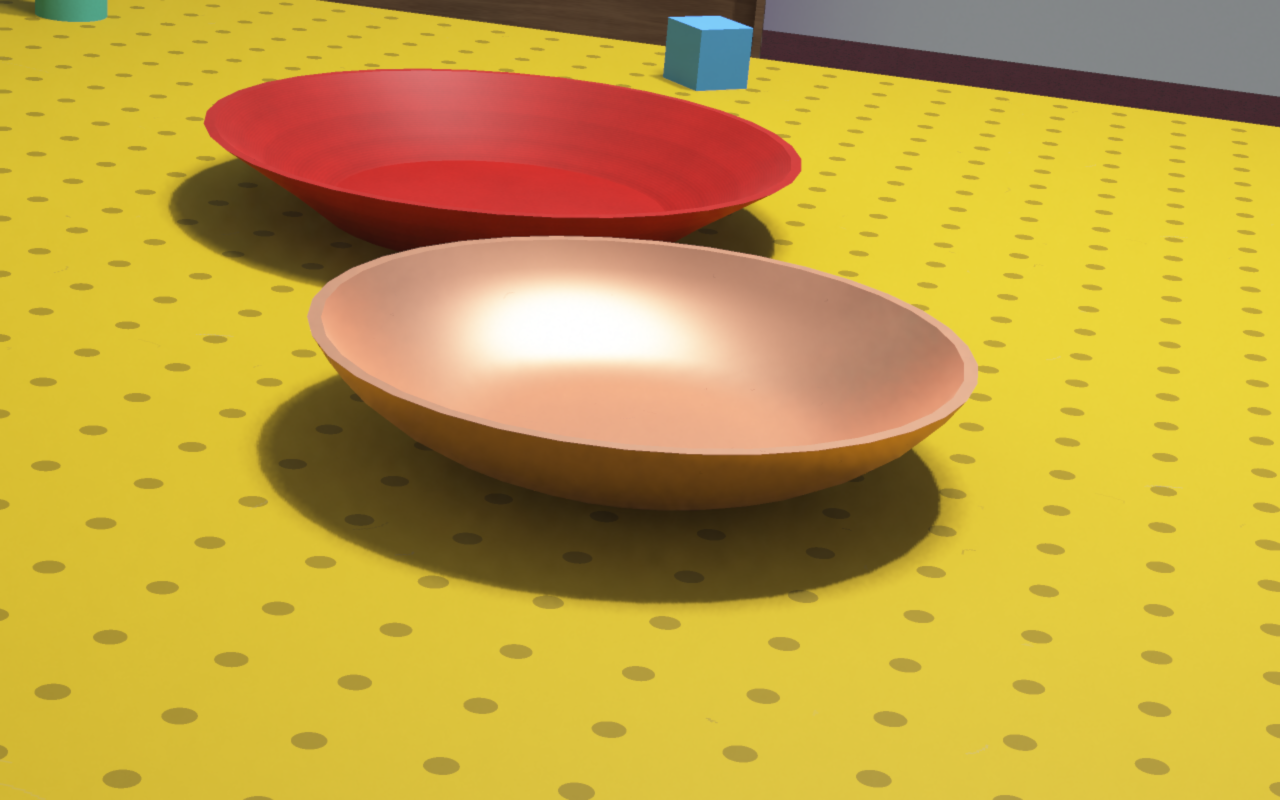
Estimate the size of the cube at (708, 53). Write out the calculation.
Real size ≈ 3.2 cm
Edge pixels: (665, 49), (749, 57)
Size in pixels = sqrt((749 - 665)^2 + (57 - 49)^2) = 84 px
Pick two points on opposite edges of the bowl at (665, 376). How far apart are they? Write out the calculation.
Real size ≈ 13.5 cm
Edge pixels: (322, 350), (967, 399)
Size in pixels = sqrt((967 - 322)^2 + (399 - 350)^2) = 647 px
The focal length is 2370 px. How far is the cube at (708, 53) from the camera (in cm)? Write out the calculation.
Depth = focal length * real size / size in pixels = 2370 * 3.2 / 84 = 90.3 cm
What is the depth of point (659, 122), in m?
0.753
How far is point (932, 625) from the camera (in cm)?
45.5
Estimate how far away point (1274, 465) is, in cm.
55.7
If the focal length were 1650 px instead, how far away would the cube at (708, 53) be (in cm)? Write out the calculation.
Depth = focal length * real size / size in pixels = 1650 * 3.2 / 84 = 62.9 cm
